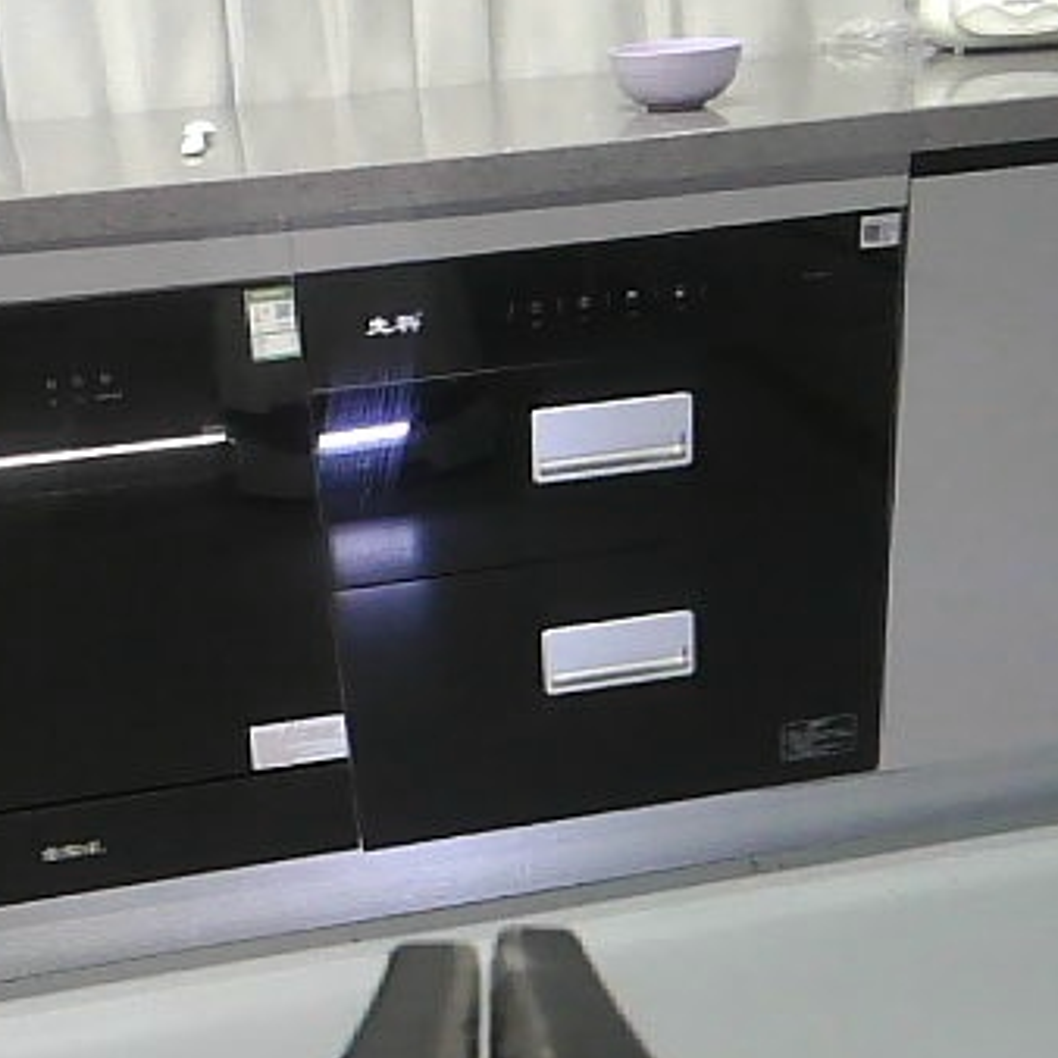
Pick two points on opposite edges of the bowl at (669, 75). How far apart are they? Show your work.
Actual span ~ 10.7 cm
Opposite edges: (618, 75), (730, 75)
Span in pixels = 730 - 618 = 112 px
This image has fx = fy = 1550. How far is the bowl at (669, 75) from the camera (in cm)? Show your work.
Depth = focal length * actual span / span in pixels = 1550 * 10.7 / 112 = 148.1 cm
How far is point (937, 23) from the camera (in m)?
1.806
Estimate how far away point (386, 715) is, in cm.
158.6
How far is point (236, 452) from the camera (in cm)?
143.4
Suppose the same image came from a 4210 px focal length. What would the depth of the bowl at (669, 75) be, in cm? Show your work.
Depth = focal length * actual span / span in pixels = 4210 * 10.7 / 112 = 402.2 cm
